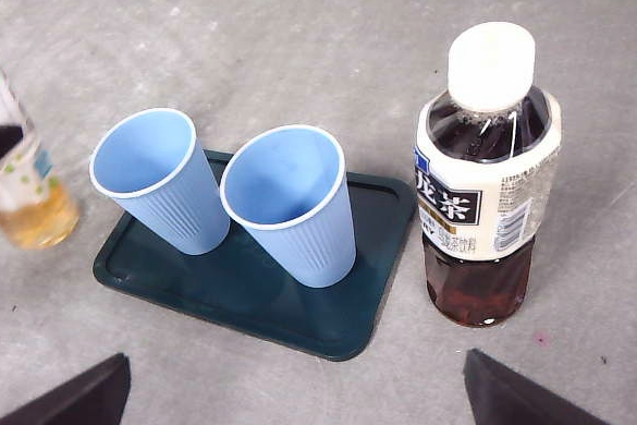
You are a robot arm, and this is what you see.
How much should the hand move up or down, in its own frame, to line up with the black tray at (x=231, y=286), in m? Down 0.104m
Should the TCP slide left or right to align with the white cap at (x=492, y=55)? Right
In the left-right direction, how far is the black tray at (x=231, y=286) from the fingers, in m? Left 0.055m
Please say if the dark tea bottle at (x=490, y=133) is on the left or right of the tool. Right
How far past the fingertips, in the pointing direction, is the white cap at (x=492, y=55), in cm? ~9.8cm
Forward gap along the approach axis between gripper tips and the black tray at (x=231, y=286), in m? ~0.264m
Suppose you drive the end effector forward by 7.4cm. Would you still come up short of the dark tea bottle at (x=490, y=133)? Yes
